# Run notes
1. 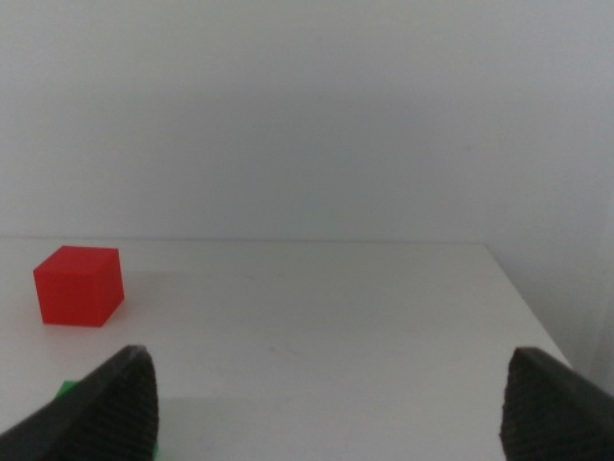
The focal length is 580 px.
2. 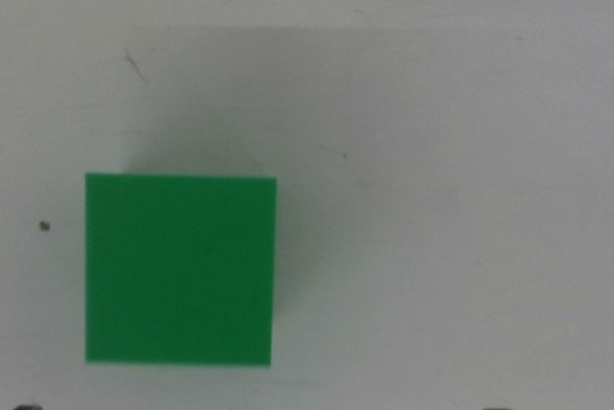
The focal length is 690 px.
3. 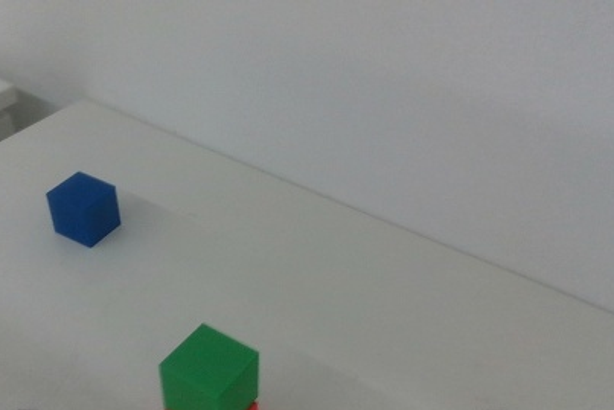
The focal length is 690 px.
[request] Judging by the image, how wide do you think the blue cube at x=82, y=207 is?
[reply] ~66 mm
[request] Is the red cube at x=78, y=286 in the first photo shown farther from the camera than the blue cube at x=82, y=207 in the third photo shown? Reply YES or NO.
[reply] NO
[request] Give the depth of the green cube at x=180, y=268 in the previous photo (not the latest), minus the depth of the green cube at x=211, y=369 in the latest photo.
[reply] -283 mm
